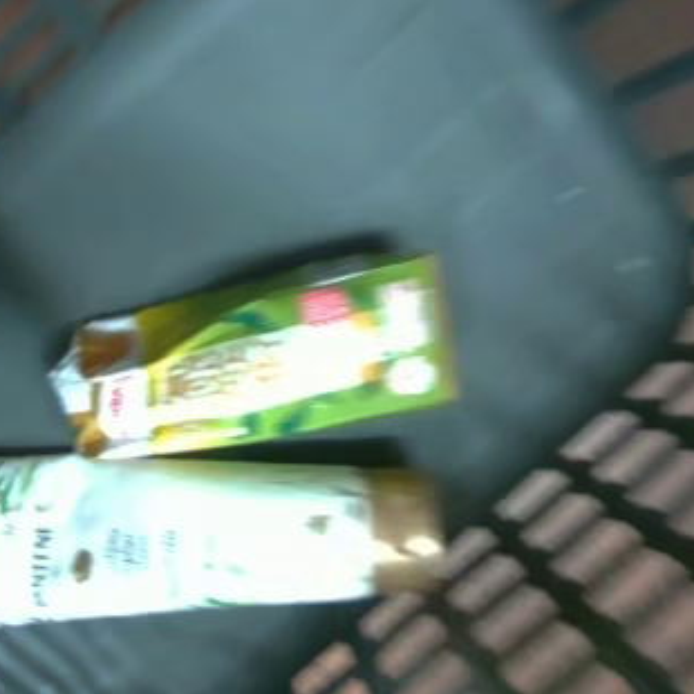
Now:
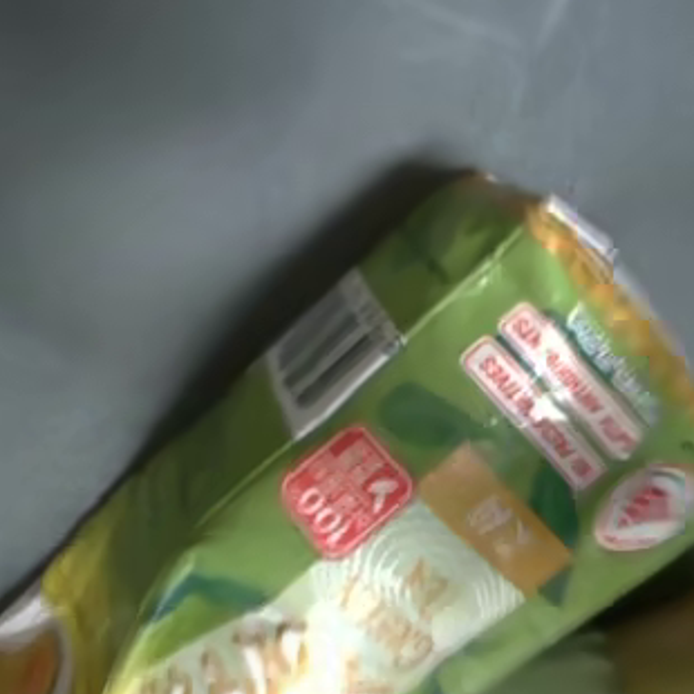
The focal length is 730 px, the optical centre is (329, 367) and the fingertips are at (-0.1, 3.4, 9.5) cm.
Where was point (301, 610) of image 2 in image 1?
[284, 343]
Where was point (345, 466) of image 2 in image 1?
[331, 298]
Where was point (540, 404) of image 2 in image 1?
[396, 313]
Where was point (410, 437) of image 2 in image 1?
[349, 303]
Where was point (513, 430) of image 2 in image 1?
[387, 317]
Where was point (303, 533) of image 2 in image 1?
[298, 317]
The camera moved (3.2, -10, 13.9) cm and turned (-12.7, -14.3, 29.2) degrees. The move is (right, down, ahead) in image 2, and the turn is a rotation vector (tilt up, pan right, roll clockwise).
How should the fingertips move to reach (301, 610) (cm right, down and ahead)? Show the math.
Match in image 1: (284, 343)
Lens distortion: small
Without the rotation = (284, 343) rotated by (12.7, 14.3, -29.2) degrees = (414, 162)
Disparity in y = 162 - 610 = -448 px
Pixels from centre = 162 - 367 = -205 px
Depth = (focal length · move down - pixels from centre · move ahead) / disparity = (730 · (-10) - (-205) · 13.9) / (-448) = (-7300 - (-2849.5)) / (-448) = -4450.5 / (-448) = 9.9 cm
Right of the camera = (x - centre x) · depth / focal length = (301 - 329) · 9.9 / 730 = -0.4 cm
Down from the camera = (y - centre y) · depth / focal length = (610 - 367) · 9.9 / 730 = 3.3 cm
Offset = (right, down, depth) - fingertips = (-0.4, 3.3, 9.9) - (-0.1, 3.4, 9.5) = (-0.3, -0.1, 0.4) cm
Between the fingers? yes
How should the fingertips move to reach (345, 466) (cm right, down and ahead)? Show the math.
Match in image 1: (331, 298)
Lens distortion: small
Without the rotation = (331, 298) rotated by (12.7, 14.3, -29.2) degrees = (434, 92)
Disparity in y = 92 - 466 = -374 px
Pixels from centre = 92 - 367 = -275 px
Depth = (focal length · move down - pixels from centre · move ahead) / disparity = (730 · (-10) - (-275) · 13.9) / (-374) = (-7300 - (-3822.5)) / (-374) = -3477.5 / (-374) = 9.3 cm
Right of the camera = (x - centre x) · depth / focal length = (345 - 329) · 9.3 / 730 = 0.2 cm
Down from the camera = (y - centre y) · depth / focal length = (466 - 367) · 9.3 / 730 = 1.3 cm
Offset = (right, down, depth) - fingertips = (0.2, 1.3, 9.3) - (-0.1, 3.4, 9.5) = (0.3, -2.1, -0.2) cm
Between the fingers? no
